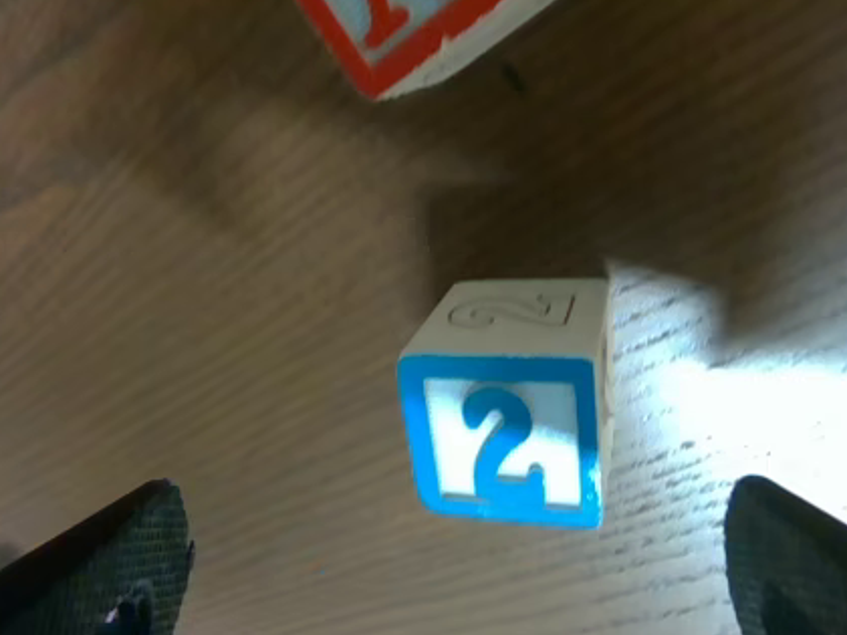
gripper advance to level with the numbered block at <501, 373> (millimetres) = 7
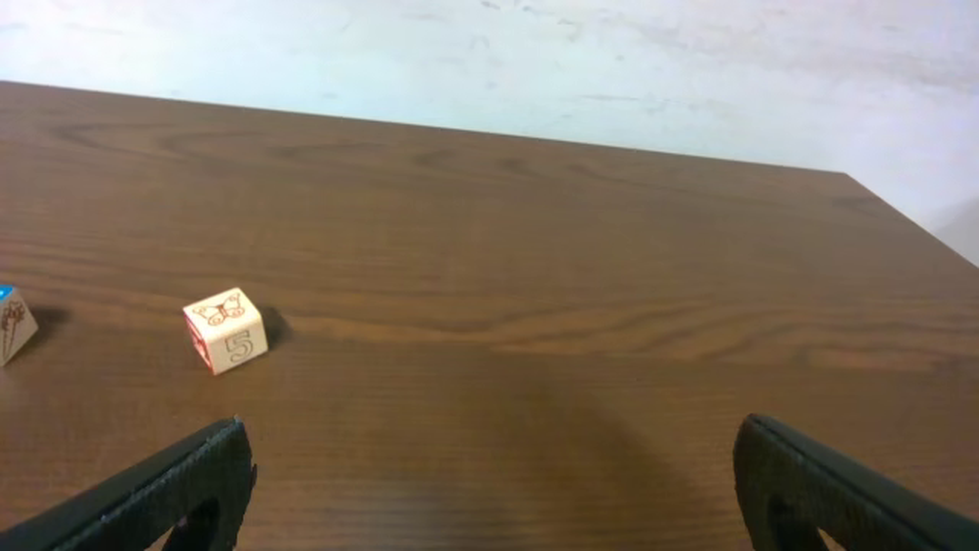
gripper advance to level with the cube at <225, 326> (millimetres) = 149
